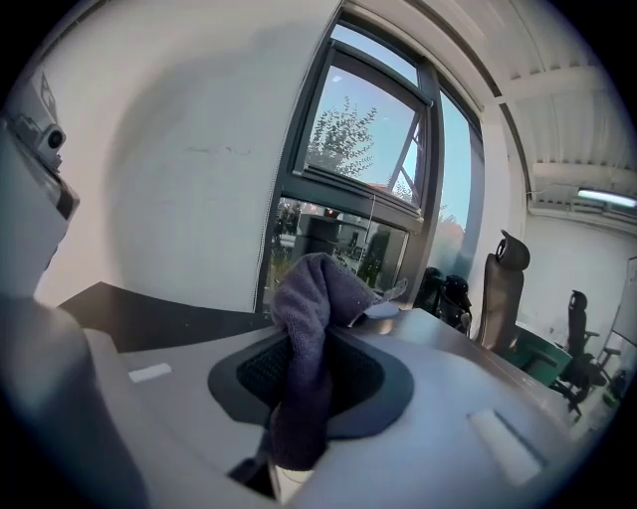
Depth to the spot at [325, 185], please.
approximately 54 centimetres

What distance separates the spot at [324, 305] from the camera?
approximately 10 centimetres

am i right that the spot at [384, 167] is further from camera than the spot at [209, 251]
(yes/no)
yes

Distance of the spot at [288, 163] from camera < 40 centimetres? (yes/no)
no

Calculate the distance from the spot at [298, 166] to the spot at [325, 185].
approximately 12 centimetres

